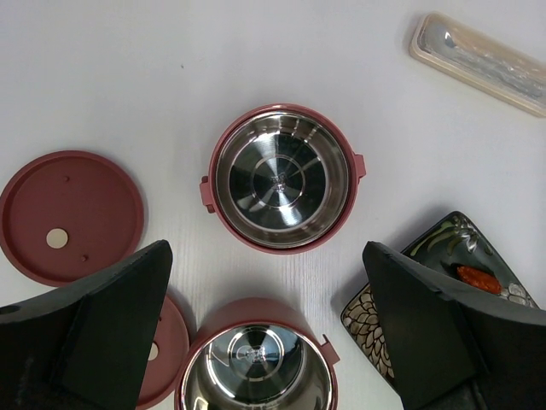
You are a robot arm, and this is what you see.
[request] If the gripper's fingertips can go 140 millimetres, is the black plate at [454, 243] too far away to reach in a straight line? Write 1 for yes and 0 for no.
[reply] 1
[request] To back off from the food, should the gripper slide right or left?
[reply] left
